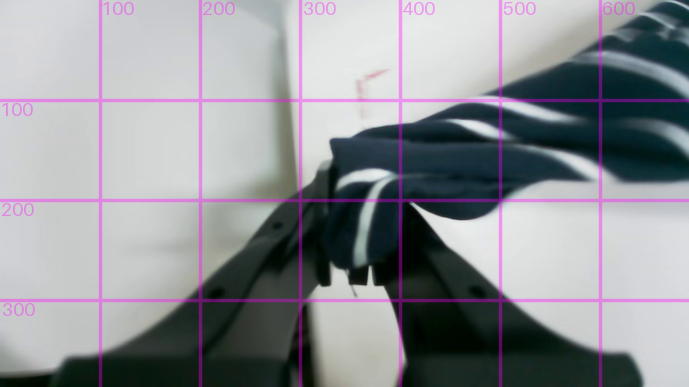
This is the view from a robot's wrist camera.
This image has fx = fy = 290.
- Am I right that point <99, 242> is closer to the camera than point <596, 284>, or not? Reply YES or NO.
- NO
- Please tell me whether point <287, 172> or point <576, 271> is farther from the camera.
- point <287, 172>
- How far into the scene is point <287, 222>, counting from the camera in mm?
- about 86 millimeters
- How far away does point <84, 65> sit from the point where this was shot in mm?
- about 418 millimeters
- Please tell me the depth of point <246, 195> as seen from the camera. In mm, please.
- about 578 millimeters
